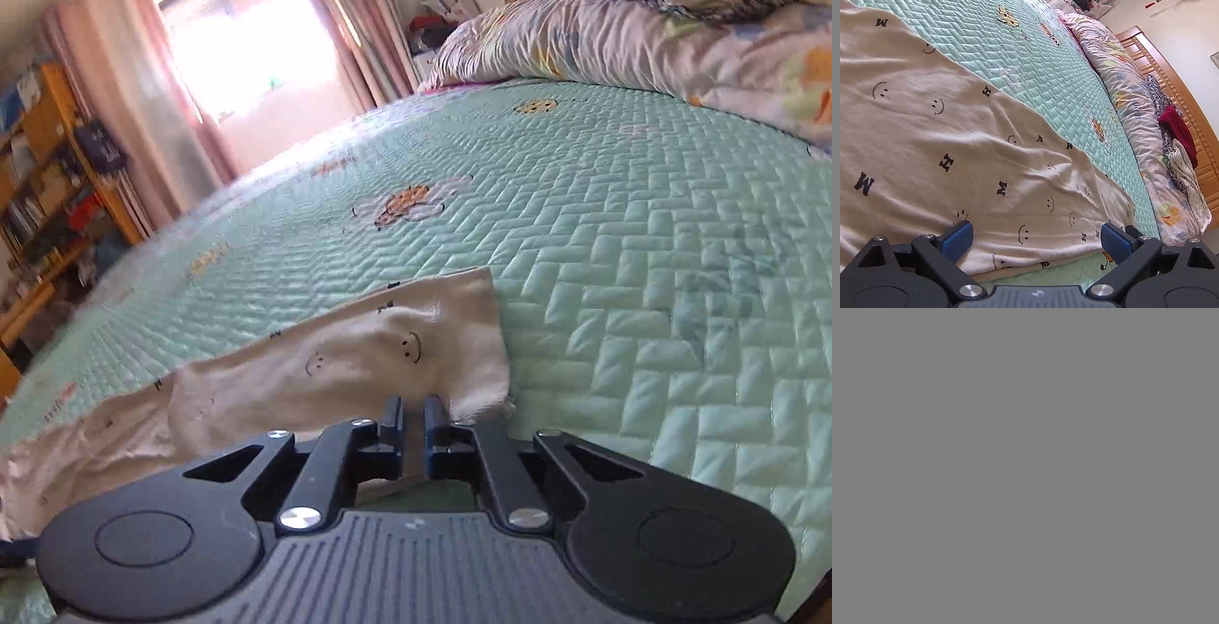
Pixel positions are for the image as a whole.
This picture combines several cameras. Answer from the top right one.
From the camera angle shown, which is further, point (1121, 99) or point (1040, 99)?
point (1121, 99)

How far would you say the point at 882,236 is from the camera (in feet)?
0.280

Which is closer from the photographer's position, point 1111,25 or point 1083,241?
point 1083,241

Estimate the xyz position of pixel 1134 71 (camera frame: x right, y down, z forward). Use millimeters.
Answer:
(604, -495, 1134)

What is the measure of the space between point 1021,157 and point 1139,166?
2.563 ft

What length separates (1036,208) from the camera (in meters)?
0.205

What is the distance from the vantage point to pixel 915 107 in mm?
143

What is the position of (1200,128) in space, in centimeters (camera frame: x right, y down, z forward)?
(107.3, -18.7, 110.0)

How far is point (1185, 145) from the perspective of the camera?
0.834m

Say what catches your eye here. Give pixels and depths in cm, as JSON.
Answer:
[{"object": "floral duvet", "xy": [1133, 92], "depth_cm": 98.5}, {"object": "garment", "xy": [915, 133], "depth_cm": 13.6}]

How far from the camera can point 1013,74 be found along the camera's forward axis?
0.318 meters

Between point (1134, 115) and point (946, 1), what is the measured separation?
0.903 m

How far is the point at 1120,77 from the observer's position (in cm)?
103.7

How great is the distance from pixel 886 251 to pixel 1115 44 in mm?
1636

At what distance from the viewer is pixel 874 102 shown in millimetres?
117

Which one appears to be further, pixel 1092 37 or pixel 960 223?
pixel 1092 37

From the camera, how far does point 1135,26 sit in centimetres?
169.0

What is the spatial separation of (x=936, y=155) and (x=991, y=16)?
0.365 meters
